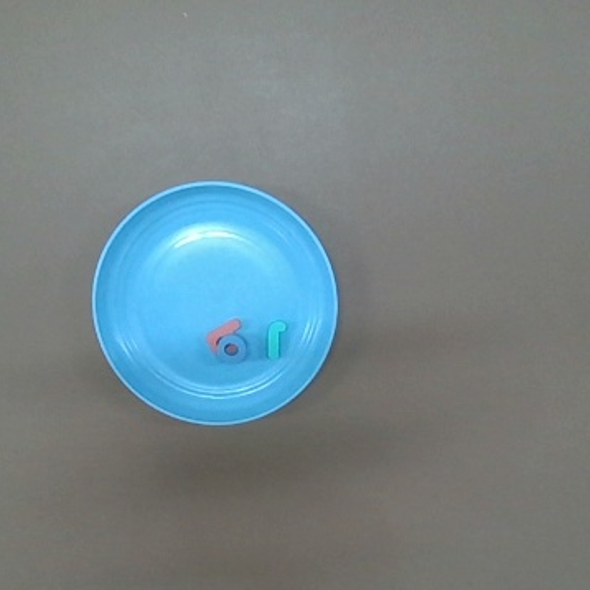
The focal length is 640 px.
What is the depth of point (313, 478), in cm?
57.7
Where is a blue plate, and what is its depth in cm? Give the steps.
Pixel: (216, 304)
Opposite edges: (93, 303), (337, 303)
Size in the image = 337 − 93 = 244 px
Physical size ≈ 19.6 cm
Depth = focal length × physical size ÷ size in the image = 640 × 19.6 ÷ 244 = 51.4 cm
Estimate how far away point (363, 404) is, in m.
0.560
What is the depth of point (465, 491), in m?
0.583
